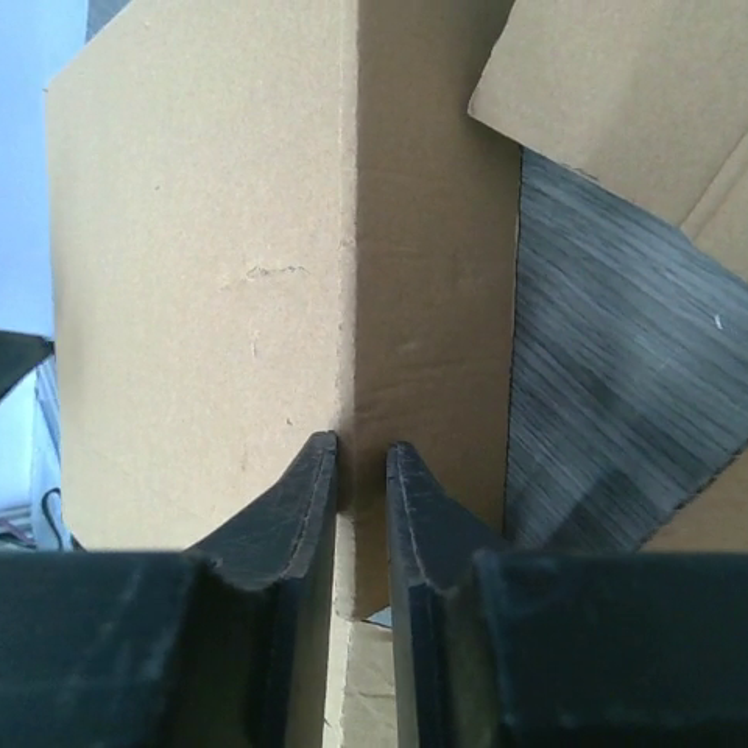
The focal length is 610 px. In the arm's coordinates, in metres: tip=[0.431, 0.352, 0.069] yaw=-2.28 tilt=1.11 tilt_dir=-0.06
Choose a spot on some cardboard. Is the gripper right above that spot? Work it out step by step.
Cardboard: at (717, 112)
Where the gripper would land: (447, 433)
Gap right in the image ≈ 0.060 m
Gap up in the image ≈ 0.075 m
Image right, in the arm's axes = (cos(yaw), sin(yaw)) = (cos(-2.28), sin(-2.28)) = (-0.651, -0.759)
Image up, in the arm's axes = (-sin(yaw), cos(yaw)) = (0.759, -0.651)
Move = gap right * image right + gap up * image up = 0.060 * (-0.651, -0.759) + 0.075 * (0.759, -0.651) = (0.018, -0.094) m
Target = tip + move = (0.431, 0.352) + (0.018, -0.094) = (0.449, 0.258) m
Length of the move = sqrt(0.018^2 + (-0.094)^2) = 0.096 m
Lined up (within 0.02 m)? 0.096 >= 0.02, so no
